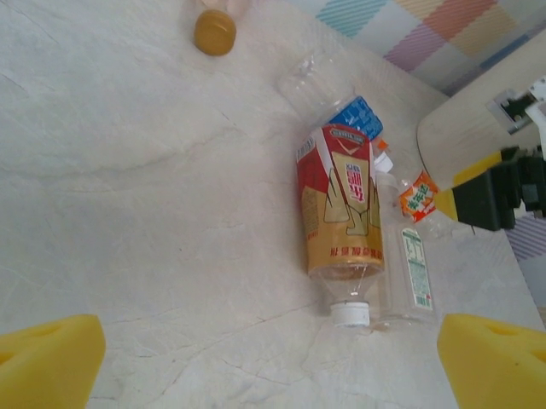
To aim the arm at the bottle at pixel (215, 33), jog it 51 millimeters to the left and 81 millimeters up.
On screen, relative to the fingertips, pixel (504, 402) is lower.
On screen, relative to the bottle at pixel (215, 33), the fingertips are lower.
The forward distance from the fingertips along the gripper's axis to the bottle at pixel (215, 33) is 294 millimeters.
